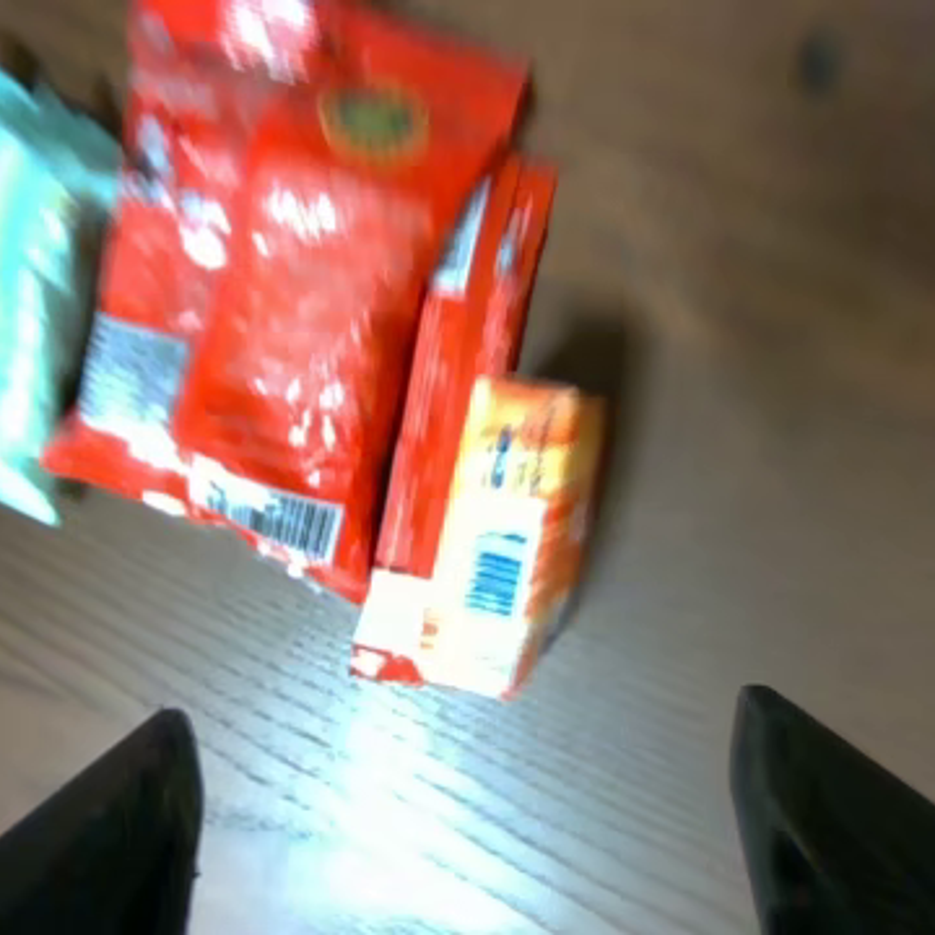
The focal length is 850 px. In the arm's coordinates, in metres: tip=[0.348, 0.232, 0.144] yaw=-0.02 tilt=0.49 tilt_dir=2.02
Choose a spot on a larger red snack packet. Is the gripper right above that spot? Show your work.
Larger red snack packet: at (364, 164)
Where the gripper would land: (555, 611)
Offset right in the image ≈ -0.051 m
Offset up in the image ≈ 0.113 m
Image right, in the arm's axes = (cos(yaw), sin(yaw)) = (cos(-0.02), sin(-0.02)) = (1.000, -0.020)
Image up, in the arm's axes = (-sin(yaw), cos(yaw)) = (0.020, 1.000)
Move = offset right × image right + offset up × image up = -0.051 × (1.000, -0.020) + 0.113 × (0.020, 1.000) = (-0.049, 0.114) m
New position = tip + move = (0.348, 0.232) + (-0.049, 0.114) = (0.299, 0.346) m
Distance to move = √((-0.049)² + 0.114²) = 0.124 m
Lined up (within 0.02 m)? 0.124 ≥ 0.02, so no
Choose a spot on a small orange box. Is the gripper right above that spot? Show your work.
Small orange box: at (458, 624)
Where the gripper would land: (555, 611)
Offset right in the image ≈ -0.022 m
Offset up in the image ≈ -0.003 m
Image right, in the arm's axes = (cos(yaw), sin(yaw)) = (cos(-0.02), sin(-0.02)) = (1.000, -0.020)
Image up, in the arm's axes = (-sin(yaw), cos(yaw)) = (0.020, 1.000)
Move = offset right × image right + offset up × image up = -0.022 × (1.000, -0.020) + (-0.003) × (0.020, 1.000) = (-0.022, -0.003) m
New position = tip + move = (0.348, 0.232) + (-0.022, -0.003) = (0.326, 0.229) m
Distance to move = √((-0.022)² + (-0.003)²) = 0.022 m
Lined up (within 0.02 m)? 0.022 ≥ 0.02, so no
